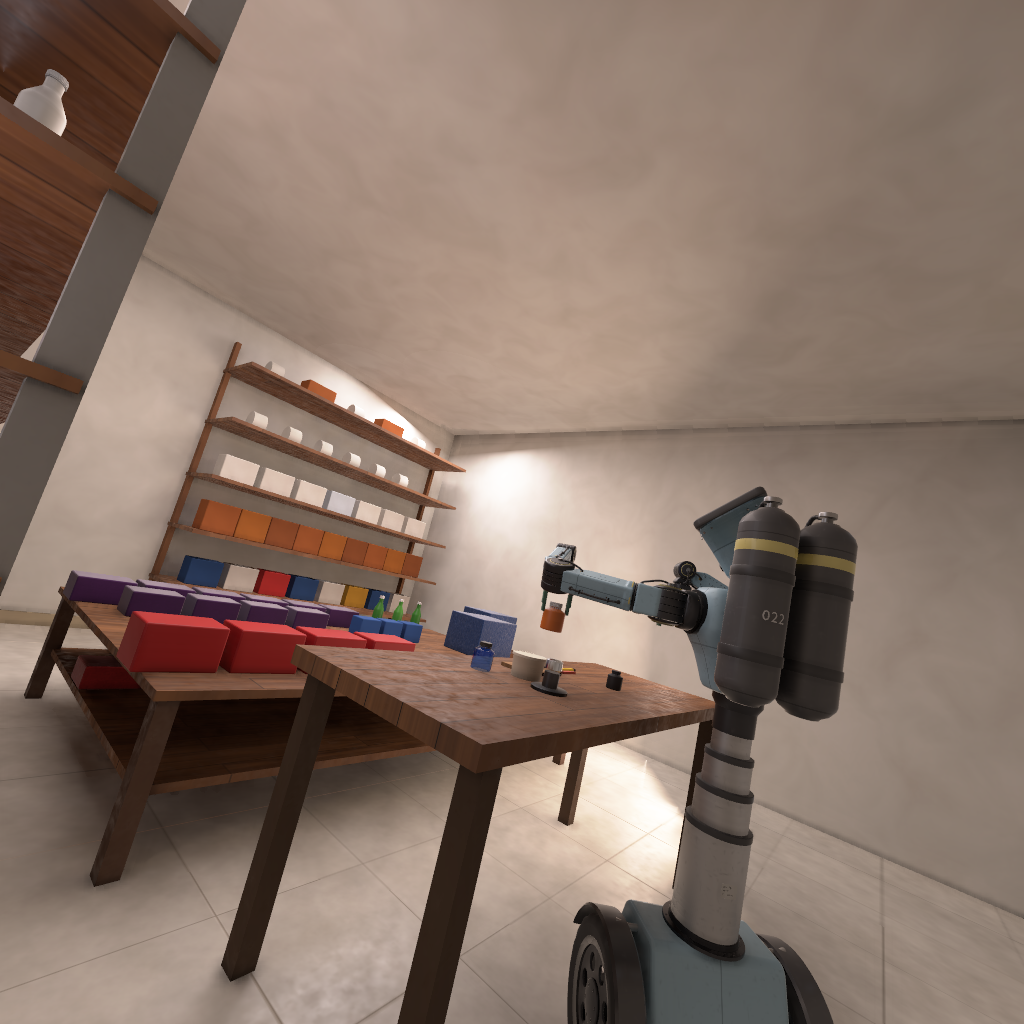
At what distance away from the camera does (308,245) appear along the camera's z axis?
320.2cm

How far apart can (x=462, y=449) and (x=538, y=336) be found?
303.8 cm

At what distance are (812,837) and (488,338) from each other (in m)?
4.198

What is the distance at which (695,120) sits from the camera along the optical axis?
6.030 feet

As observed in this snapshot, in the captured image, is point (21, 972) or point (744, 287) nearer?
point (21, 972)

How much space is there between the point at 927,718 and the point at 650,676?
1849 millimetres

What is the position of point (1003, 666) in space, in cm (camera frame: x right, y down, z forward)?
(305.0, 95.9, 293.5)

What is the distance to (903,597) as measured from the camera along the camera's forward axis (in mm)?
3308

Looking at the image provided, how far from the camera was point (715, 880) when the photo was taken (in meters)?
1.149

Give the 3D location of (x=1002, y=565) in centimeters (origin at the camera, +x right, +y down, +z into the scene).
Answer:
(317.2, 34.6, 305.9)

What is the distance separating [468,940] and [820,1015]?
949 millimetres

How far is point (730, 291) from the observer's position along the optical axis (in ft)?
8.805

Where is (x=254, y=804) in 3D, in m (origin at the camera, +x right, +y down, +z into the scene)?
(-1.049, 1.191, 1.927)

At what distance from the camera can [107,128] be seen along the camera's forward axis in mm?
1479

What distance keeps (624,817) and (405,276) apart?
3685 millimetres

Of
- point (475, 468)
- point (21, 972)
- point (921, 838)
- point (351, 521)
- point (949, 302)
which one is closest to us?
point (21, 972)

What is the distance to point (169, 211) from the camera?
3202 millimetres

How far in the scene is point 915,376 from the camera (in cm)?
302.4

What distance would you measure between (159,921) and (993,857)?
13.561 feet

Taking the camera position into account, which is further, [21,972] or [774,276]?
[774,276]

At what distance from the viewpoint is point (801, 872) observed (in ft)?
8.294

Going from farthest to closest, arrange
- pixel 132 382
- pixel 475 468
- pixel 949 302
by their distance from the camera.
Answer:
pixel 475 468
pixel 132 382
pixel 949 302
